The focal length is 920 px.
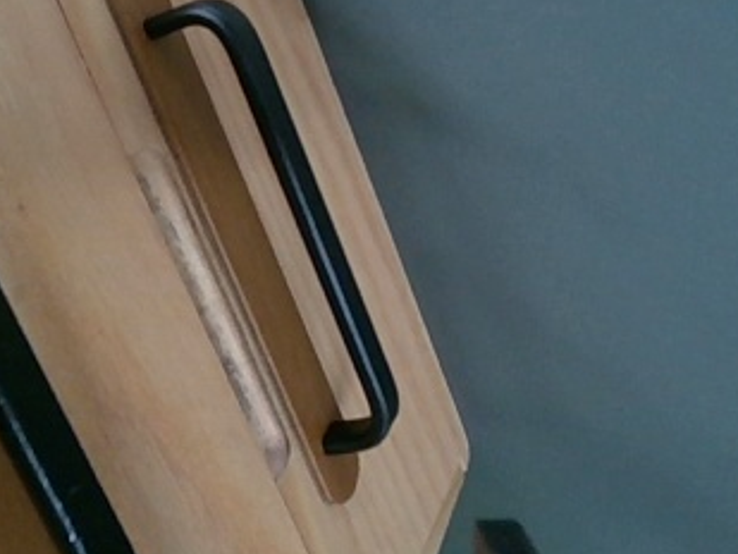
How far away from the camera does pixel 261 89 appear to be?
0.288 m

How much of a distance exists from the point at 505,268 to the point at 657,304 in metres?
0.067

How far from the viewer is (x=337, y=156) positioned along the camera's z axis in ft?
1.342

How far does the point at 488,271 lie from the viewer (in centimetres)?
44.3

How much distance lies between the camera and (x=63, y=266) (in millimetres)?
234

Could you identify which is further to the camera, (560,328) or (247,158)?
(560,328)

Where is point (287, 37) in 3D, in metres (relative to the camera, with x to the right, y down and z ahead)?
(-0.035, -0.102, 0.384)

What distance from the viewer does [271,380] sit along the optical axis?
0.316 metres

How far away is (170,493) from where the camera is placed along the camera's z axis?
10.15 inches

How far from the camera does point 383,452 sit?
0.389 metres

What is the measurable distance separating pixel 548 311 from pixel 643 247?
0.177ft

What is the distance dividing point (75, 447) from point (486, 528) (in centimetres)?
8.5

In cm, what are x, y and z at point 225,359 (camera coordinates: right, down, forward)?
(-4.7, 2.6, 29.5)

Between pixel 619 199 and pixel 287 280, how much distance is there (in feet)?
0.521

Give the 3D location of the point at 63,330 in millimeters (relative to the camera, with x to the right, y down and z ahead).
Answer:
(-78, 14, 230)

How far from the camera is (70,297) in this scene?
0.234 metres

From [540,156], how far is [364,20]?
97 mm

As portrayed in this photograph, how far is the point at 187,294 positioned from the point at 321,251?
48 mm

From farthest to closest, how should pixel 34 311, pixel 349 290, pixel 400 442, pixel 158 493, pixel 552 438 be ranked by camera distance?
pixel 552 438, pixel 400 442, pixel 349 290, pixel 158 493, pixel 34 311

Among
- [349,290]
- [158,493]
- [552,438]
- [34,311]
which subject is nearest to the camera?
[34,311]

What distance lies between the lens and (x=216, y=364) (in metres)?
0.289

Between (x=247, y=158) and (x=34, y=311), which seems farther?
(x=247, y=158)

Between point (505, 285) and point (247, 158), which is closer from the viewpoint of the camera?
point (247, 158)
